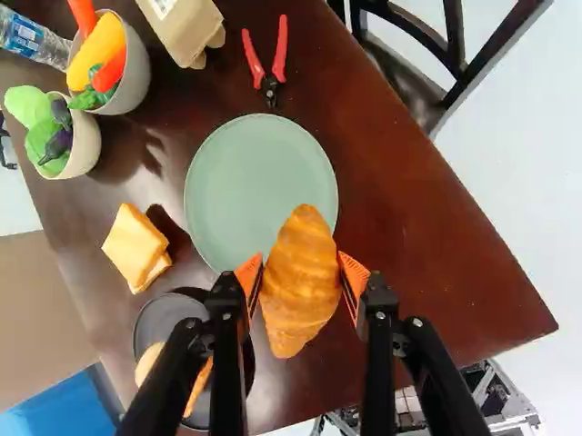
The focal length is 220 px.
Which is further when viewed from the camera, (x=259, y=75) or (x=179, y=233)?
(x=179, y=233)

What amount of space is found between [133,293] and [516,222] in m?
1.24

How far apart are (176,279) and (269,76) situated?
1.233 ft

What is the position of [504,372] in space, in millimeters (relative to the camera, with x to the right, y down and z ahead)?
(519, 369, 530)

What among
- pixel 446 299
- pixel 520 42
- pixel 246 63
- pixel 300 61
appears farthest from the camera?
pixel 520 42

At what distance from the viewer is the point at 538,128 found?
776 mm

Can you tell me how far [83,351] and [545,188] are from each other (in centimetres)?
170.5

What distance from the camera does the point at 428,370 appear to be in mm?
97

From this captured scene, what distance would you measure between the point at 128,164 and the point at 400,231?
19.78 inches

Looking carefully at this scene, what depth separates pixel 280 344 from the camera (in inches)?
7.48

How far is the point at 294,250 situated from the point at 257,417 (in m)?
0.37

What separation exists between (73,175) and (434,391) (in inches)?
24.72

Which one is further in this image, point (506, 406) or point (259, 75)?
point (506, 406)

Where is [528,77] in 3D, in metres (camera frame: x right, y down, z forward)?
(0.858, -0.562, 0.772)

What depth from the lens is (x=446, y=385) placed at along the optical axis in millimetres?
89

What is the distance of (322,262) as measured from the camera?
0.17 m

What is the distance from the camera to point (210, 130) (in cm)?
35.6

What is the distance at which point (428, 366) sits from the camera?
0.322 ft

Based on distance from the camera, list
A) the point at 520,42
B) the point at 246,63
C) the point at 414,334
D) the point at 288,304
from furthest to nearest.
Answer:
the point at 520,42 → the point at 246,63 → the point at 288,304 → the point at 414,334

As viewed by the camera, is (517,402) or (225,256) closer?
(225,256)

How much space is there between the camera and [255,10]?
1.038 ft

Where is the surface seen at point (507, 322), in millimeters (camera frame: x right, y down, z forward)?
(242, 110, 246)

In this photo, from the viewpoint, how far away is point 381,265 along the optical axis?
28.7 centimetres
